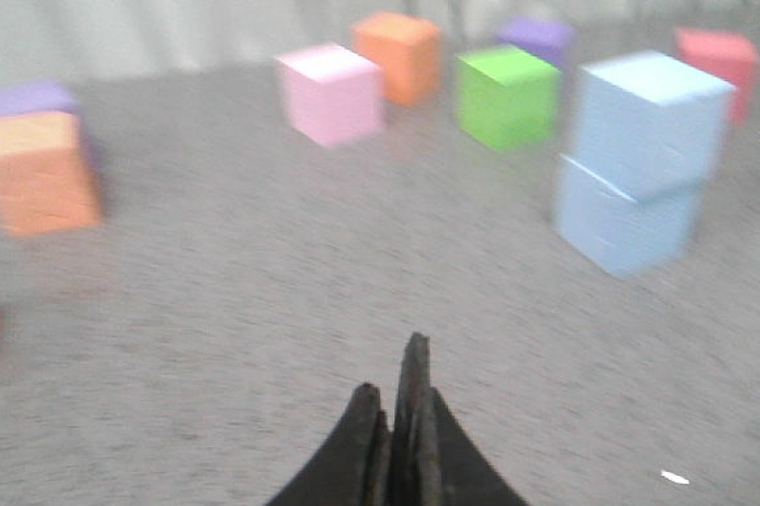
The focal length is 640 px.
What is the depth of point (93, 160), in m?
0.54
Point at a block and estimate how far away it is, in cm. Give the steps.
Pixel: (330, 85)
Opposite edges: (323, 44), (342, 142)
Span in pixels = sqrt((342 - 323)**2 + (142 - 44)**2) = 100 px
Physical span ~ 9.3 cm
Distance from the camera = focal length * physical span / span in pixels = 640 * 9.3 / 100 = 59.5 cm
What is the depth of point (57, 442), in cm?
31.9
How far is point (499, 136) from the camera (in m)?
0.56
